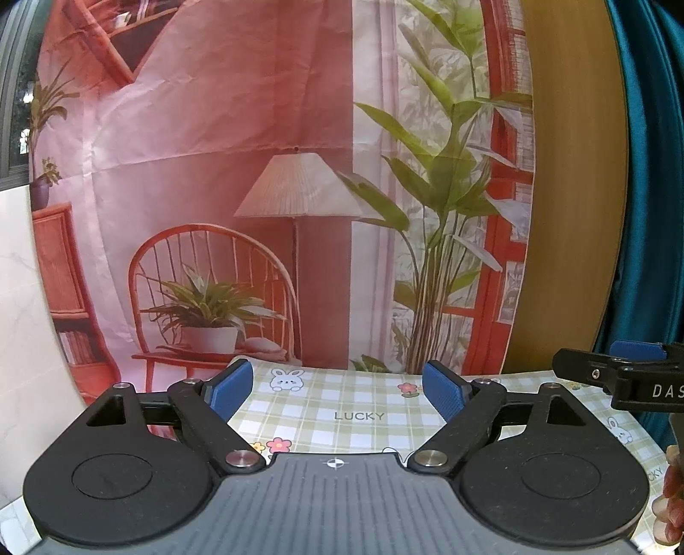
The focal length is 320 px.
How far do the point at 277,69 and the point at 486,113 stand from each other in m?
0.421

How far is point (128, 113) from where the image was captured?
0.502 m

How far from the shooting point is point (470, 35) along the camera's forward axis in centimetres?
45.8

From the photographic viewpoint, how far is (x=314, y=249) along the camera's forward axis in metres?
0.641

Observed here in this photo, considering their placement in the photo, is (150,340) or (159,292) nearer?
(159,292)

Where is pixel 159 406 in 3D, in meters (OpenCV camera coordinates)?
(-0.056, 0.038, 0.085)

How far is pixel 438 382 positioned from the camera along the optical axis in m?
0.118

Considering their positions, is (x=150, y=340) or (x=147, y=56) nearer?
(x=147, y=56)

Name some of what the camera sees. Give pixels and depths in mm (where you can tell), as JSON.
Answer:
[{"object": "wooden panel", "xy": [573, 192], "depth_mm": 583}, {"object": "green checked tablecloth", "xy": [355, 423], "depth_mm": 560}, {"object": "printed pink backdrop", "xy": [257, 171], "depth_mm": 570}, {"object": "white marble wall", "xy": [22, 320]}, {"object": "teal curtain", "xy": [654, 171]}]

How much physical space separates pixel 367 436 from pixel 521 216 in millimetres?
553

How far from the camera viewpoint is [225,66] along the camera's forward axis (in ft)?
1.593

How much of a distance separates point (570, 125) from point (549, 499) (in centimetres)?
82.7

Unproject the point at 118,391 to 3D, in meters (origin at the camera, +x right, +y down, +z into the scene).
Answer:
(-0.070, 0.033, 0.081)

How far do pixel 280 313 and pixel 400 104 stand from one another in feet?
1.687

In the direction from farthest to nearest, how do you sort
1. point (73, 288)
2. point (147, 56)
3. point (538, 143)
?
point (73, 288), point (538, 143), point (147, 56)

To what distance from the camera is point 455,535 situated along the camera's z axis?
3.7 cm

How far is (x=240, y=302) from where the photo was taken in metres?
0.700

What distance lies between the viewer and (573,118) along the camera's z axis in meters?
0.517
